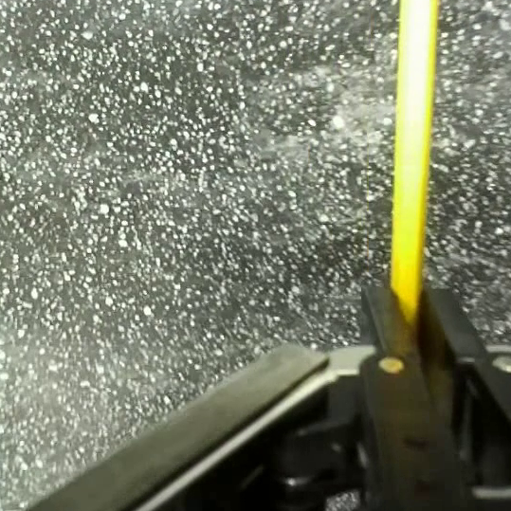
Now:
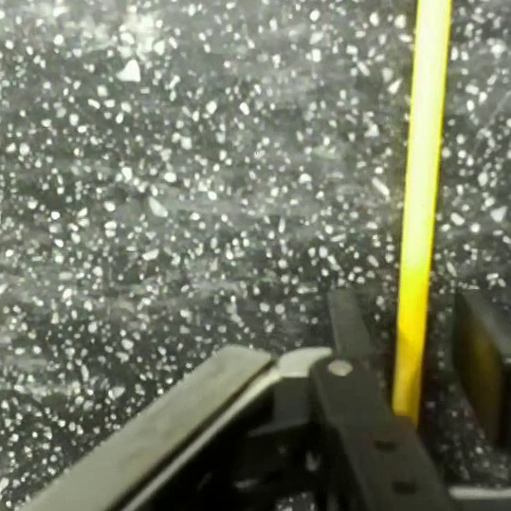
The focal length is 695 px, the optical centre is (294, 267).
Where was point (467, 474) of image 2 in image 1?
on the gripper
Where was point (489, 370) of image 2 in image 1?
on the gripper
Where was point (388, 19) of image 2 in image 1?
out of view
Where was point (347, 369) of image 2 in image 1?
on the gripper
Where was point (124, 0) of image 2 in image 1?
out of view
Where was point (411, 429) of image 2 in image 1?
on the gripper
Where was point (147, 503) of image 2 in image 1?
on the gripper
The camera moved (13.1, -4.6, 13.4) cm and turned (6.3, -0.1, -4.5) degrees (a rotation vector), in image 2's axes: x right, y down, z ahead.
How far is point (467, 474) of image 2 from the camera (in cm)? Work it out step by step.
Match in image 1: it moves with the camera, so can't triangulate
Estimated depth ≈ 9.2 cm
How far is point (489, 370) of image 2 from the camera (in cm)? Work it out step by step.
Match in image 1: it moves with the camera, so can't triangulate
Estimated depth ≈ 13.3 cm
